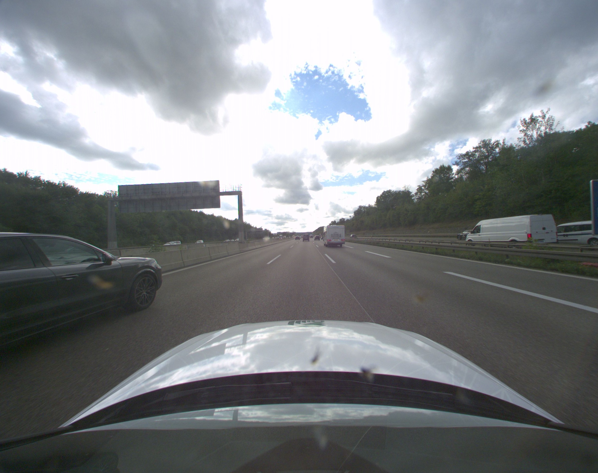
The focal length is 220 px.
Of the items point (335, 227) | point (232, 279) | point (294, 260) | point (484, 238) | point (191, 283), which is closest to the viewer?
point (191, 283)

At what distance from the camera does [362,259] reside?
13596 millimetres

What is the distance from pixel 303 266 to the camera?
11008 millimetres

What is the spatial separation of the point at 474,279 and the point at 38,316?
32.6ft

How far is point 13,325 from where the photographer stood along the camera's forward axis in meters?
2.75

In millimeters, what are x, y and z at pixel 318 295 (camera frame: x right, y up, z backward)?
(385, -1500, -5600)

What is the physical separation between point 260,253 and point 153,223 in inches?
2907

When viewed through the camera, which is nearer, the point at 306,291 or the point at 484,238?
the point at 306,291

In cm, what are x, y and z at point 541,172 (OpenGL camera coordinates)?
(2998, 775, -2813)

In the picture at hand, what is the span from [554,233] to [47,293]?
76.5ft

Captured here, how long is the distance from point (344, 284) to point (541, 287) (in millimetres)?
5182

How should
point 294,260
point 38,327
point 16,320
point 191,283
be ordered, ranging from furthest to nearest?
point 294,260
point 191,283
point 38,327
point 16,320

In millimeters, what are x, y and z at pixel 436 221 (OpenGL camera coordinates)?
(30526, 3144, -51197)

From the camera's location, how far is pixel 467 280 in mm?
6962

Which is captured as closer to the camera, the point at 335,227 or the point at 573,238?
the point at 573,238

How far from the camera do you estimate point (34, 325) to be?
2.93 metres

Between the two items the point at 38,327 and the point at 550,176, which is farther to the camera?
the point at 550,176

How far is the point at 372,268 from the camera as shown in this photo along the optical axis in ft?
32.5

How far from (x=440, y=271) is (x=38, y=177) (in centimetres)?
8296

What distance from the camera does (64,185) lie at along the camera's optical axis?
5509 cm

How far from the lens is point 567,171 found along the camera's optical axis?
87.0 ft

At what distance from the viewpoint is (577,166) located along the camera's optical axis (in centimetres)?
2644

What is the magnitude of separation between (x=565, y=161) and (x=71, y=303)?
4625 centimetres
